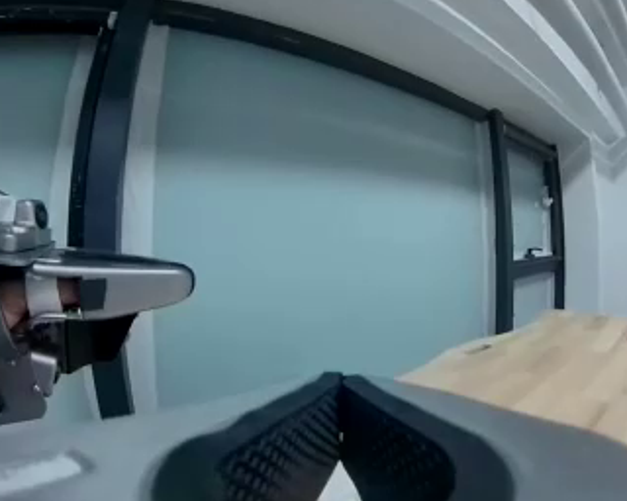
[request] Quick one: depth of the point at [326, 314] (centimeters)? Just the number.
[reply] 103.7
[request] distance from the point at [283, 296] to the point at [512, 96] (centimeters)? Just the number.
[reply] 151.7
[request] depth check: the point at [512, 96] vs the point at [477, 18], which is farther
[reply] point at [512, 96]
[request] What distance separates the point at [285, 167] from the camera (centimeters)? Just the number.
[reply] 96.6
